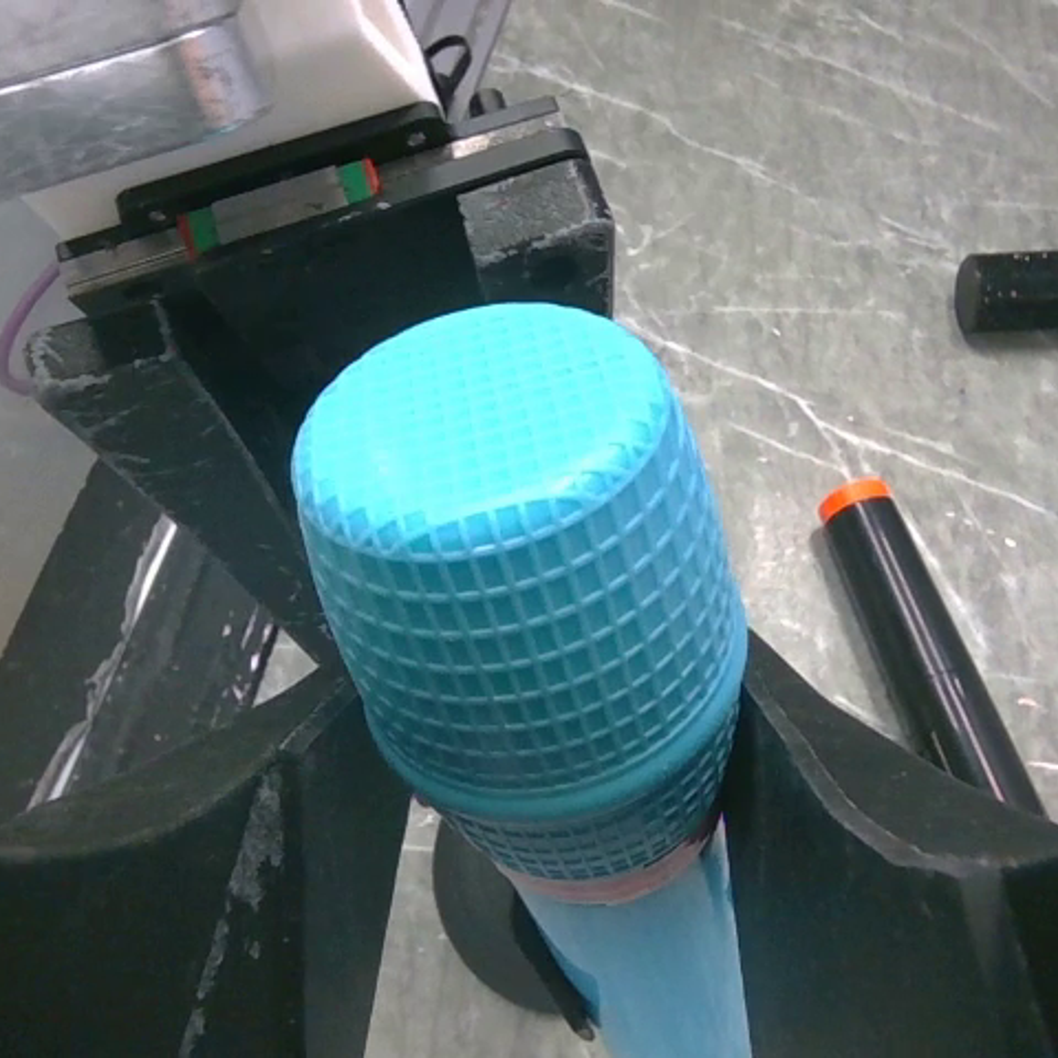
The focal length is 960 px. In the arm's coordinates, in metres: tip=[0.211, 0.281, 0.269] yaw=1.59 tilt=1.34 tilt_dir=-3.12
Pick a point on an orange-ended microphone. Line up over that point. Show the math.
Orange-ended microphone: pixel (942, 699)
Going straight down, the gripper lands at: (562, 644)
Gap right in the picture ≈ 0.132 m
Gap up in the picture ≈ 0.058 m, ignoring height (the point only appears below the landing spot because of the viewpoint)
Picture right, in the arm's axes = (cos(yaw), sin(yaw)) = (cos(1.59), sin(1.59)) = (-0.019, 1.000)
Picture up, in the arm's axes = (-sin(yaw), cos(yaw)) = (-1.000, -0.019)
Move = gap right * picture right + gap up * picture up = 0.132 * (-0.019, 1.000) + 0.058 * (-1.000, -0.019) = (-0.061, 0.131) m
New position = tip + move = (0.211, 0.281) + (-0.061, 0.131) = (0.150, 0.412) m
Length of the move = sqrt((-0.061)^2 + 0.131^2) = 0.145 m
Lined up before moving (within 0.02 m)? 0.145 >= 0.02, so no
